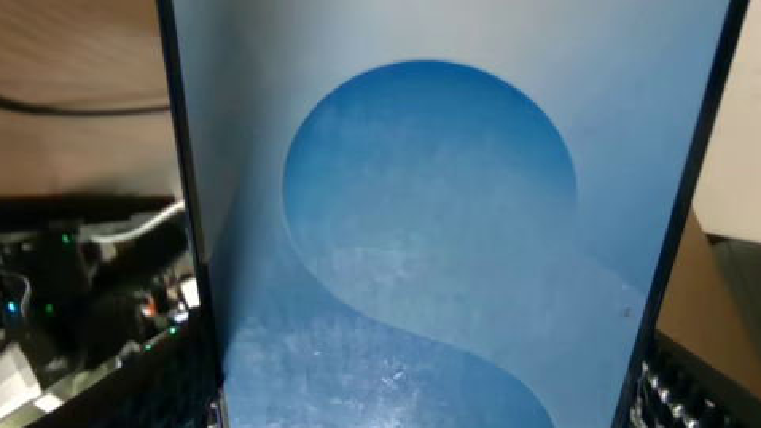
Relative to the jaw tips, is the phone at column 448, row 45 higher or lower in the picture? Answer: higher
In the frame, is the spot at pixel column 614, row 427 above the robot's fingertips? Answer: no
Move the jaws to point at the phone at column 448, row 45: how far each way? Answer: right 4 mm, then up 57 mm
